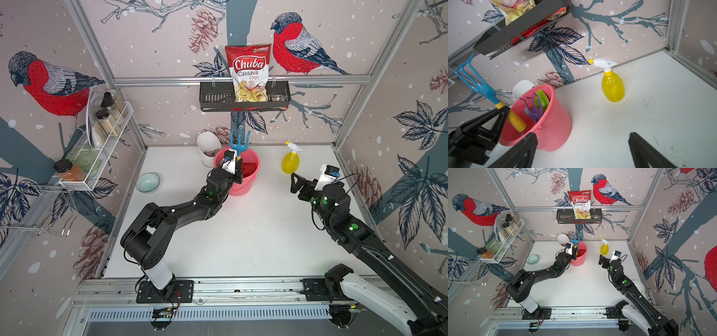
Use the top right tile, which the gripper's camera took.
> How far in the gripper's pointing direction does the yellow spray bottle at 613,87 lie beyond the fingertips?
The yellow spray bottle at 613,87: 24.9 centimetres.
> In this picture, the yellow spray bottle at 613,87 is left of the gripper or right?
Hmm, right.
